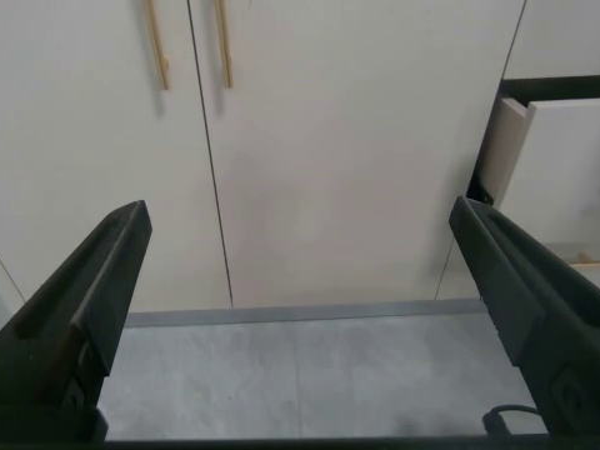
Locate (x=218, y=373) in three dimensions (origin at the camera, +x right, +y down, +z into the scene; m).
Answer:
(-0.172, 0.307, 0.831)

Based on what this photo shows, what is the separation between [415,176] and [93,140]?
1.627 feet

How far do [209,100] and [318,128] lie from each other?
0.159m

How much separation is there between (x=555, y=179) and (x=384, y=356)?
46.5 cm

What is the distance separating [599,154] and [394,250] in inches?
13.05

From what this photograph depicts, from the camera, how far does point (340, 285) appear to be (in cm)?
80.6

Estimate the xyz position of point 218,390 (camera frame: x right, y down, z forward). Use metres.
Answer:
(-0.165, 0.331, 0.800)

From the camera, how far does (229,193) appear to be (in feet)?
2.146

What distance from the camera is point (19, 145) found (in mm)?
570

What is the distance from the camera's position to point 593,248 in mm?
806

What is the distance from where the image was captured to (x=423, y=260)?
0.779m

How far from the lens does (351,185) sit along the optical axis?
2.182 feet

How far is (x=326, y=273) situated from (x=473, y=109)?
0.370 meters

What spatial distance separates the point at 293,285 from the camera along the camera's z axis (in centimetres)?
79.3

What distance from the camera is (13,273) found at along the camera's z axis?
71.3cm

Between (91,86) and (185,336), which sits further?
(185,336)

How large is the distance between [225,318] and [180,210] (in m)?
0.344

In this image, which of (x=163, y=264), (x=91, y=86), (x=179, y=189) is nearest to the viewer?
(x=91, y=86)

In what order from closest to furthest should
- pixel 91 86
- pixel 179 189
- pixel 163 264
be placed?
pixel 91 86 < pixel 179 189 < pixel 163 264

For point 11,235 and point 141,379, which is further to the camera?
point 141,379

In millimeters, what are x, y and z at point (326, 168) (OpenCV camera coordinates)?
(39, -88, 641)

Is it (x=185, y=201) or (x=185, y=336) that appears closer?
(x=185, y=201)

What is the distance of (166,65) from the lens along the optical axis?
520 mm
